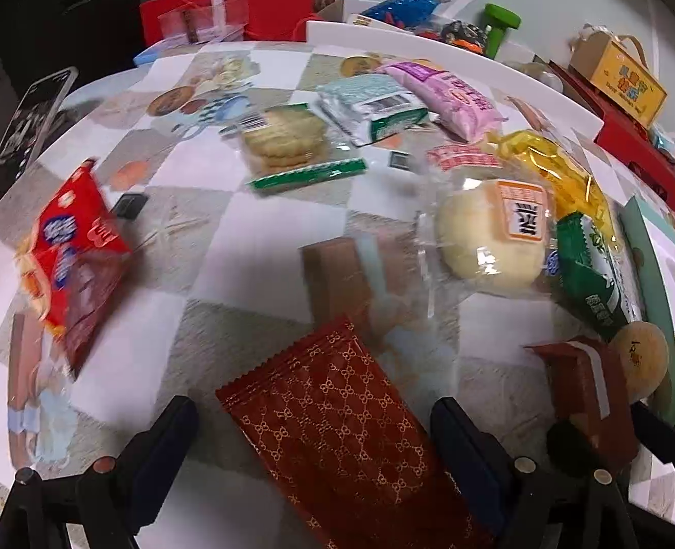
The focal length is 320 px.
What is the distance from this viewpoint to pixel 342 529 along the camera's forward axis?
0.085 metres

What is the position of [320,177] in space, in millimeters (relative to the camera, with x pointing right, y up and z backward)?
(-9, 53, -166)

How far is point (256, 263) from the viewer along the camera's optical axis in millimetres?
141

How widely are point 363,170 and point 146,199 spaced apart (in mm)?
130

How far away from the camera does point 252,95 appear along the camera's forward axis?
0.225m

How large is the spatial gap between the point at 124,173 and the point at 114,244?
92 millimetres

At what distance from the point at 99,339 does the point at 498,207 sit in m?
0.185

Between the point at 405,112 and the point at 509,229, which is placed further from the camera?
the point at 405,112

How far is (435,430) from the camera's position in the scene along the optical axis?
0.343 feet

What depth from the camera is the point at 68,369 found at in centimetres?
10.2

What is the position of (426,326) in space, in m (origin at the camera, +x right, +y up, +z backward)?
(0.040, -0.022, -0.134)

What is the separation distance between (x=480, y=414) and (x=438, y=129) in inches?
8.14

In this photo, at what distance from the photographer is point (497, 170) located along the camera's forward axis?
0.389 feet

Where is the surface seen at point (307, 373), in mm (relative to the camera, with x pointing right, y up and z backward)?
(-11, -37, -113)

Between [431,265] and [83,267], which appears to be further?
[431,265]

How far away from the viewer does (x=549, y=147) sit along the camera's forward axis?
152 millimetres

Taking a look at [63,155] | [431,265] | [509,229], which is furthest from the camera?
[63,155]

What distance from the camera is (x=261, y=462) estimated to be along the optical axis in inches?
3.86

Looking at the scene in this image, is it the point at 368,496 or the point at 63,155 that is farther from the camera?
the point at 63,155

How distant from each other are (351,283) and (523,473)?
10.3 cm

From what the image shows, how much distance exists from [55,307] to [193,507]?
9.5 centimetres

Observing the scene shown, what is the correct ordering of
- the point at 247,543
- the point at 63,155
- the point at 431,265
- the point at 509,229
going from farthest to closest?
the point at 63,155 > the point at 431,265 > the point at 509,229 > the point at 247,543

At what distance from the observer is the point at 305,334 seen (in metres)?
0.126
